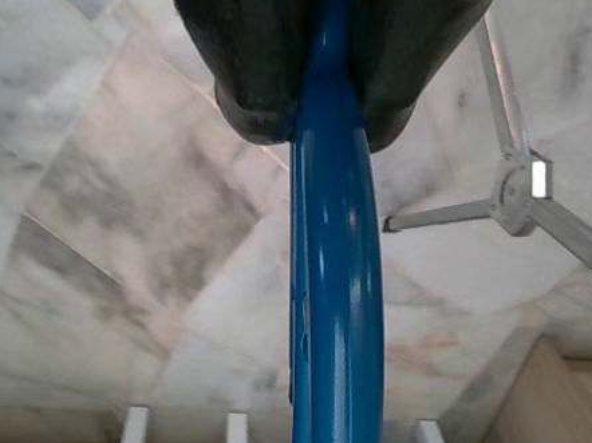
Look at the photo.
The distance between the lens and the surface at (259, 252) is 36 inches.
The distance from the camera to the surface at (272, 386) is 43 inches.
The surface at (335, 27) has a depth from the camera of 3 inches.
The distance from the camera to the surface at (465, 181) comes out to 34 inches.
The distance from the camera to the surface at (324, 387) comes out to 3 inches.
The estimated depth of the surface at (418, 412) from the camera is 45 inches.
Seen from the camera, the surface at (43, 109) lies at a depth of 29 inches.
